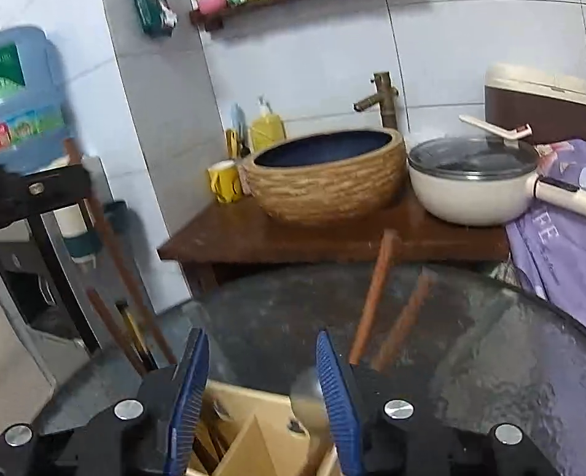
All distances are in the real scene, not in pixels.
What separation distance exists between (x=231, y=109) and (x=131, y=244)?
527mm

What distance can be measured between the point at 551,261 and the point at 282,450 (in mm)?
589

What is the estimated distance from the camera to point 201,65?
3.557 feet

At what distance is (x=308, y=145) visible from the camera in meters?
1.017

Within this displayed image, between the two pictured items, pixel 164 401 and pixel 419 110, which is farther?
pixel 419 110

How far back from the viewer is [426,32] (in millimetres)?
879

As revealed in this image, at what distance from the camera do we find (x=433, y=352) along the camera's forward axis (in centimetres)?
43.4

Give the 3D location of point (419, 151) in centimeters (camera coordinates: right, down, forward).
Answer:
(26.9, -18.1, 75.3)

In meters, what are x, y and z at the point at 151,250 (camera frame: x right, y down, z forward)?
(-0.390, 0.034, 0.996)

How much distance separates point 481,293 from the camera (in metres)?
0.511

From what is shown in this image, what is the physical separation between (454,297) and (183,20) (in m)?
1.047

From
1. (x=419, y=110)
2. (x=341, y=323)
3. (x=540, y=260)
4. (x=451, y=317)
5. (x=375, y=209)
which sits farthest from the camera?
(x=419, y=110)

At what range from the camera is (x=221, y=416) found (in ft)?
0.842

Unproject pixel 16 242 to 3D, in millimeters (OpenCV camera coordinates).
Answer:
(-674, 11, 746)

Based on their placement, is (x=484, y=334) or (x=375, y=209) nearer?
(x=484, y=334)

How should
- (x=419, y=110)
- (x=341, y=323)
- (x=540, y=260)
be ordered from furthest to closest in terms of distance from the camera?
1. (x=419, y=110)
2. (x=540, y=260)
3. (x=341, y=323)

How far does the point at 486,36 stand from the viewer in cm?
82.7

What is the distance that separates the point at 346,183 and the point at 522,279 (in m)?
0.385

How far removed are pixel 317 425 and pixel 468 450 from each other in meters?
0.151

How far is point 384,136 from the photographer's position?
2.963 feet

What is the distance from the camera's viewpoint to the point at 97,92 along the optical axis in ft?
2.658

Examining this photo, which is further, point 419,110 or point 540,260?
point 419,110

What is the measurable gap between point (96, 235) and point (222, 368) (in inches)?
19.91
